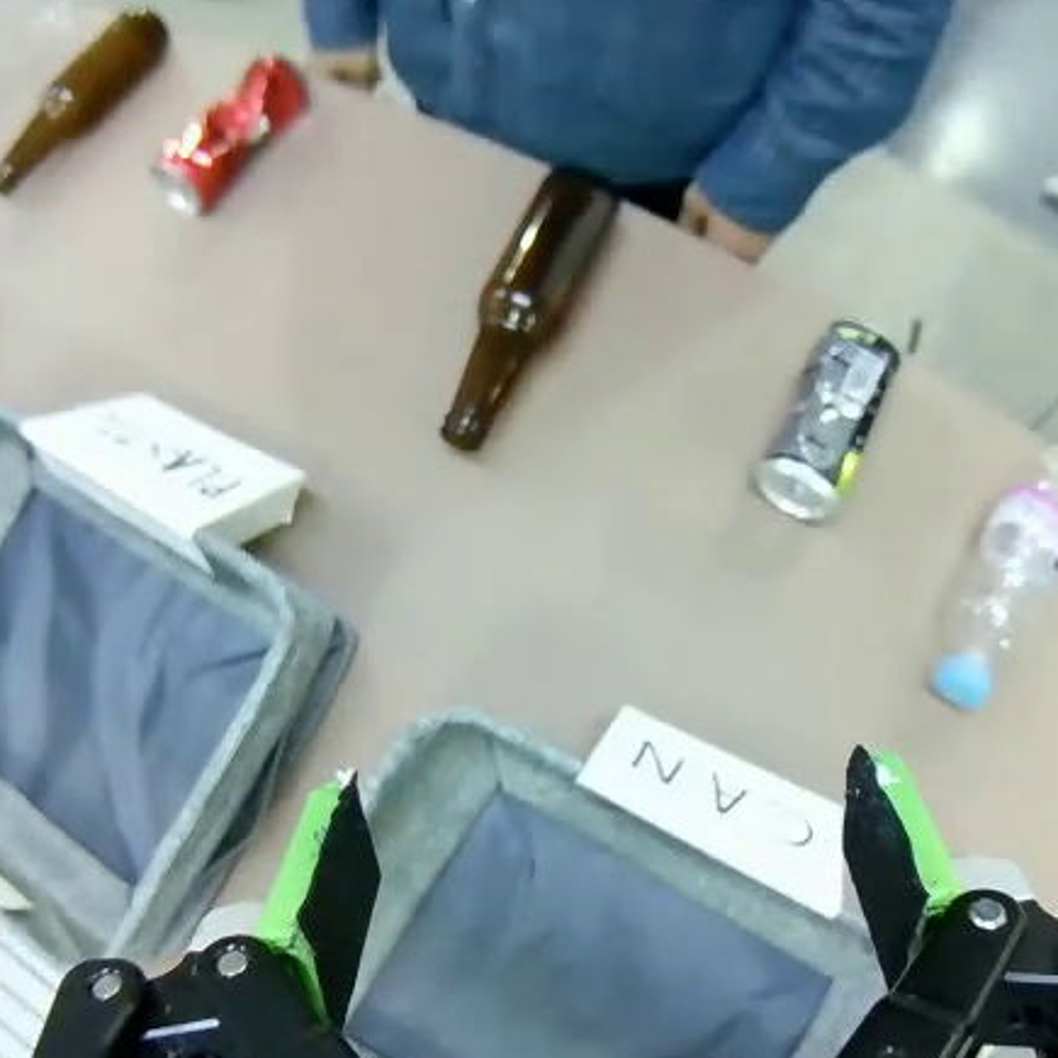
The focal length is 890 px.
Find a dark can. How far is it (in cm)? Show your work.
Pixel: (828, 421)
Endpoints: (791, 404), (868, 441)
Size in the image = sqrt((868 - 791)^2 + (441 - 404)^2) = 85 px
Actual size ≈ 4.8 cm
Distance from the camera = focal length * actual size / size in the image = 890 * 4.8 / 85 = 50.3 cm
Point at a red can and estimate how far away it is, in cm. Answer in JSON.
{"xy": [232, 130], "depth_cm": 52.9}
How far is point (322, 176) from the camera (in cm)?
56.3
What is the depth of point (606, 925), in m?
0.439
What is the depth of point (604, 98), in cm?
55.4
